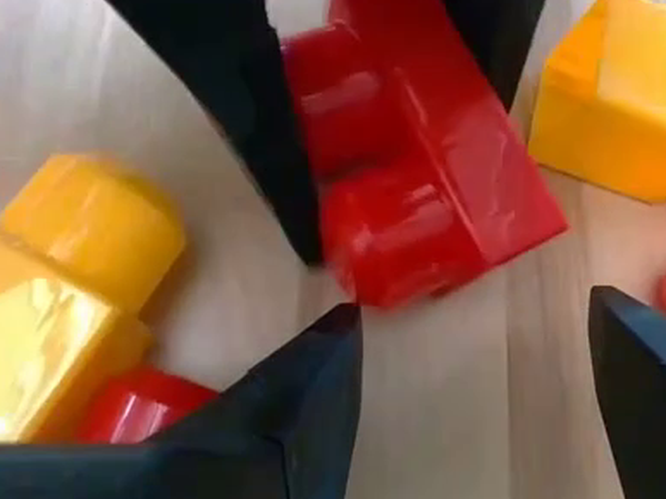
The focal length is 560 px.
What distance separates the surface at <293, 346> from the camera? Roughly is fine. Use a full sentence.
From where the picture was taken, the surface at <293, 346> is about 83 mm away.

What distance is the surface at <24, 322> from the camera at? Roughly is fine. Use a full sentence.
Looking through the camera, the surface at <24, 322> is about 82 mm away.

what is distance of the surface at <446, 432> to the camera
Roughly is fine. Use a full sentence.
Seen from the camera, the surface at <446, 432> lies at a depth of 114 mm.

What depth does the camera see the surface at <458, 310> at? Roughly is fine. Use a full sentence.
The distance from the camera to the surface at <458, 310> is 121 mm.

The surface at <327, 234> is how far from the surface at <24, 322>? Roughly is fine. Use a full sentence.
distance from the surface at <24, 322> to the surface at <327, 234> is roughly 50 mm

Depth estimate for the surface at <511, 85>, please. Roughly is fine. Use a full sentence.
Relative to the camera, the surface at <511, 85> sits at a depth of 111 mm.

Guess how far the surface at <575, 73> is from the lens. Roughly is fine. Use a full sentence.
The surface at <575, 73> sits 111 mm from the camera.

